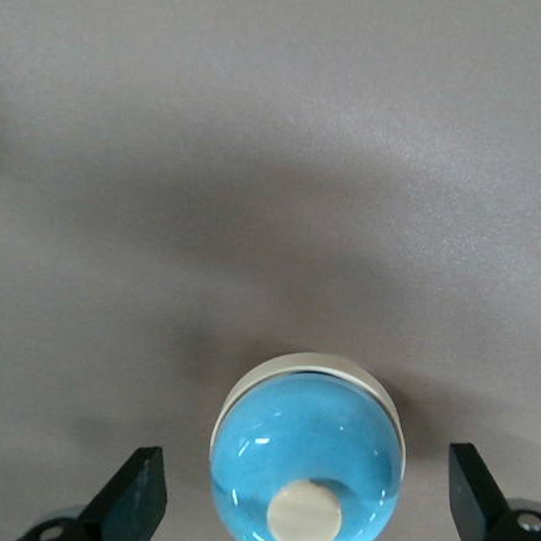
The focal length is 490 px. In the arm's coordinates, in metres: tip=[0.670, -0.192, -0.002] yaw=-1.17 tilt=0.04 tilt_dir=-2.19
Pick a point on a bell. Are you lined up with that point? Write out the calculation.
Bell: at (304, 475)
Spot straight below the gripper: (306, 453)
Error right in the picture ≈ 0.001 m
Error up in the picture ≈ 0.014 m (as if seen from straight overhead; perspective puts the point's pixel below the landing spot)
Picture right, in the arm's axes = (cos(yaw), sin(yaw)) = (cos(-1.17), sin(-1.17)) = (0.390, -0.921)
Picture up, in the arm's axes = (-sin(yaw), cos(yaw)) = (0.921, 0.390)
Move = error right * picture right + error up * picture up = 0.001 * (0.390, -0.921) + 0.014 * (0.921, 0.390) = (0.013, 0.005) m
Goal = tip + move = (0.670, -0.192) + (0.013, 0.005) = (0.683, -0.187) m
Distance to move = sqrt(0.013^2 + 0.005^2) = 0.014 m
Lined up (within 0.02 m)? 0.014 < 0.02, so yes
